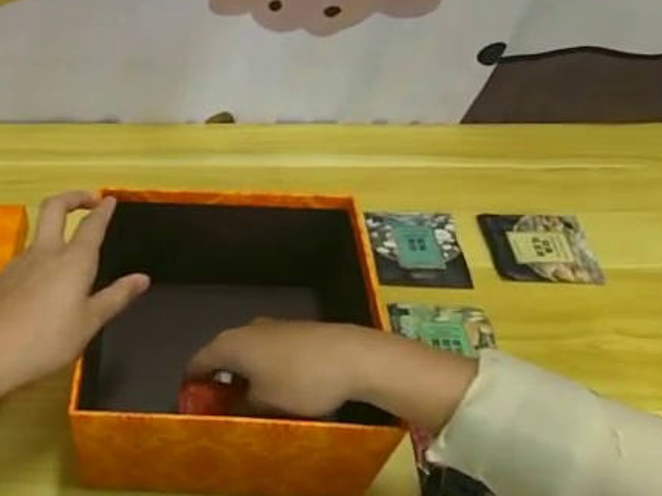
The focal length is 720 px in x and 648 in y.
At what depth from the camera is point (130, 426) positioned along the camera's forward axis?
418 millimetres

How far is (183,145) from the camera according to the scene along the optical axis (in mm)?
750

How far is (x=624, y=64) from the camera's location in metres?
0.815

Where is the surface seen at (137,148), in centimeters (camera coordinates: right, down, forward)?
(-19.8, -11.2, 73.3)

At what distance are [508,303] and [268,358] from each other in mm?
312

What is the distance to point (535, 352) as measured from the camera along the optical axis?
66.8 cm

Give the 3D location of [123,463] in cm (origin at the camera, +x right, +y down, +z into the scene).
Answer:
(-12.9, 14.9, 46.2)

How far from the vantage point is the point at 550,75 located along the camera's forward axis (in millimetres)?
804

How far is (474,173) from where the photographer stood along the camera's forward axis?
80.1cm

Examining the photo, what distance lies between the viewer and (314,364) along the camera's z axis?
0.419m

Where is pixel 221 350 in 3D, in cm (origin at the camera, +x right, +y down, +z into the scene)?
(-6.8, 7.0, 46.3)

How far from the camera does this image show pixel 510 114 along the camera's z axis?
84.7cm

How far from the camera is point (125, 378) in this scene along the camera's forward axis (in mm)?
571
